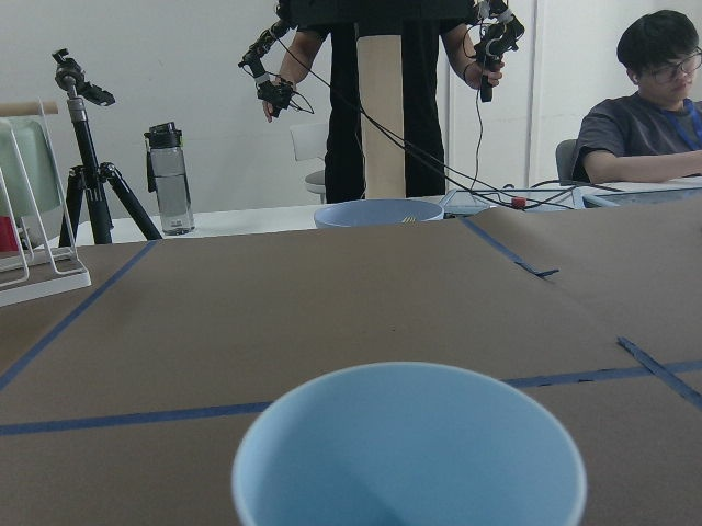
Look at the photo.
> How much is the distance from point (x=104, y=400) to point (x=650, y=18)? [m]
1.761m
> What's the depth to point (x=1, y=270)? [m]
0.532m
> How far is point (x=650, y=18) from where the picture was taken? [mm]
1486mm
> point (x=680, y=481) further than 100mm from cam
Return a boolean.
true
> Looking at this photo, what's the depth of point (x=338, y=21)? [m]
1.127m
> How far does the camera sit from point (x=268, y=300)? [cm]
44.0cm
